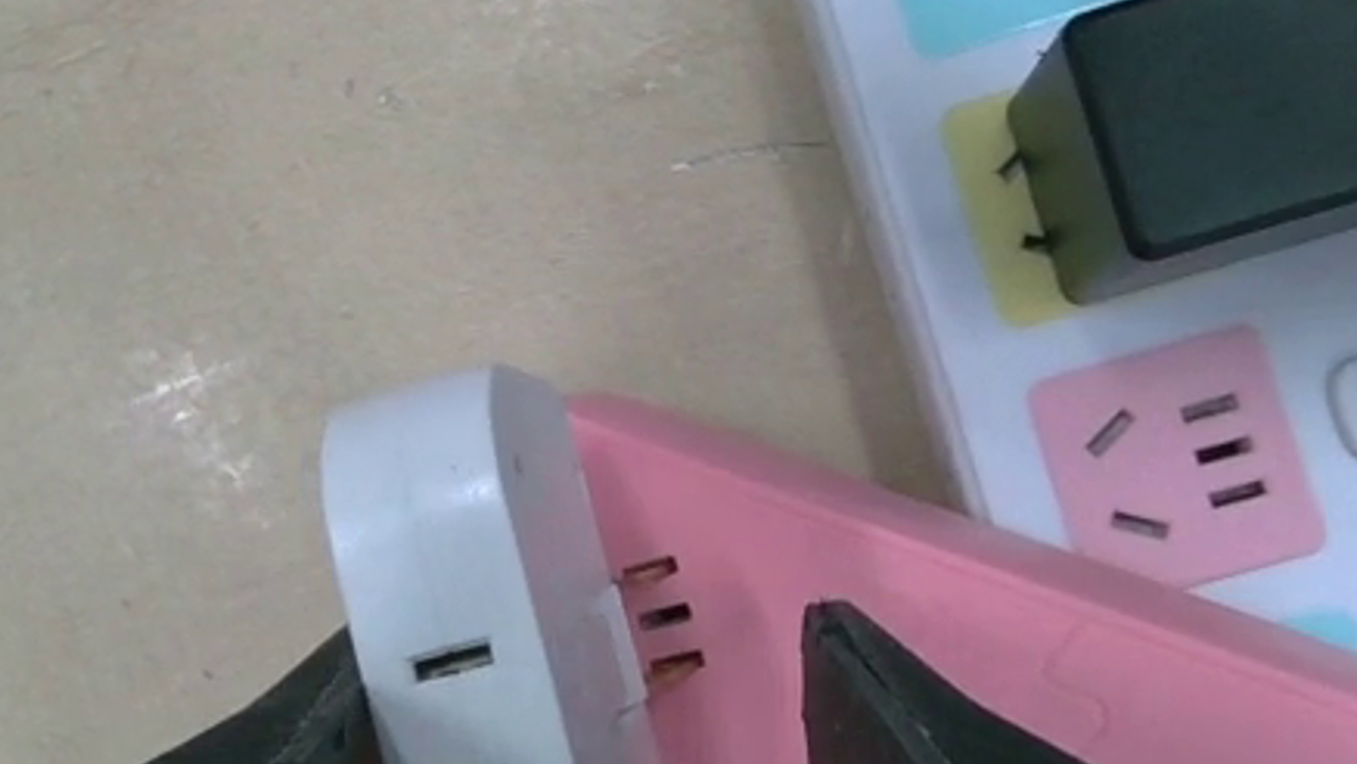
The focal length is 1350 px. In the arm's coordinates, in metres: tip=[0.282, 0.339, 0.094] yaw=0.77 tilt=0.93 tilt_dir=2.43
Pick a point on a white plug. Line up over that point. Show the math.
White plug: pixel (492, 635)
Spot straight below the gripper: (613, 627)
Error right in the picture ≈ -0.006 m
Error up in the picture ≈ 0.002 m
Picture right, in the arm's axes = (cos(yaw), sin(yaw)) = (cos(0.77), sin(0.77)) = (0.718, 0.696)
Picture up, in the arm's axes = (-sin(yaw), cos(yaw)) = (-0.696, 0.718)
Move = error right * picture right + error up * picture up = -0.006 * (0.718, 0.696) + 0.002 * (-0.696, 0.718) = (-0.006, -0.003) m
Target = tip + move = (0.282, 0.339) + (-0.006, -0.003) = (0.276, 0.336) m
Distance to move = sqrt((-0.006)^2 + (-0.003)^2) = 0.007 m
Lined up before moving (within 0.02 m)? 0.007 < 0.02, so yes
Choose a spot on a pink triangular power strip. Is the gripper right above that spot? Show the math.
Pink triangular power strip: pixel (1249, 725)
Spot straight below the gripper: (613, 627)
Error right in the picture ≈ 0.071 m
Error up in the picture ≈ -0.012 m
Picture right, in the arm's axes = (cos(yaw), sin(yaw)) = (cos(0.77), sin(0.77)) = (0.718, 0.696)
Picture up, in the arm's axes = (-sin(yaw), cos(yaw)) = (-0.696, 0.718)
Move = error right * picture right + error up * picture up = 0.071 * (0.718, 0.696) + (-0.012) * (-0.696, 0.718) = (0.059, 0.041) m
Target = tip + move = (0.282, 0.339) + (0.059, 0.041) = (0.341, 0.380) m
Distance to move = sqrt(0.059^2 + 0.041^2) = 0.072 m
Lined up (within 0.02 m)? 0.072 >= 0.02, so no
